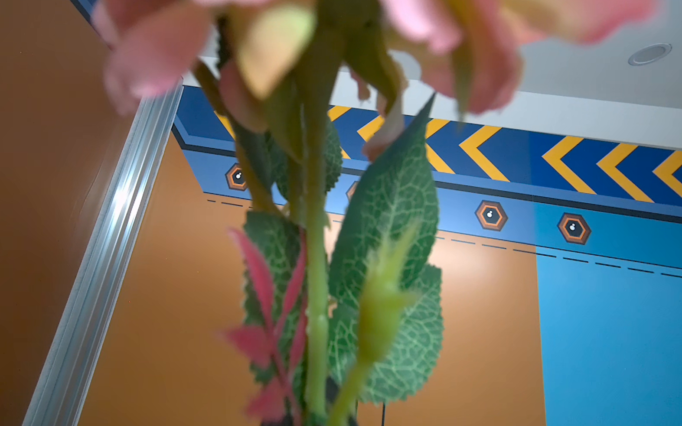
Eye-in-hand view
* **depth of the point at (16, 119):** 258mm
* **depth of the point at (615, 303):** 458mm
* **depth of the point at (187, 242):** 426mm
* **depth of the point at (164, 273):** 412mm
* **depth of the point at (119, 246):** 398mm
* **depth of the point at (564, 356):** 434mm
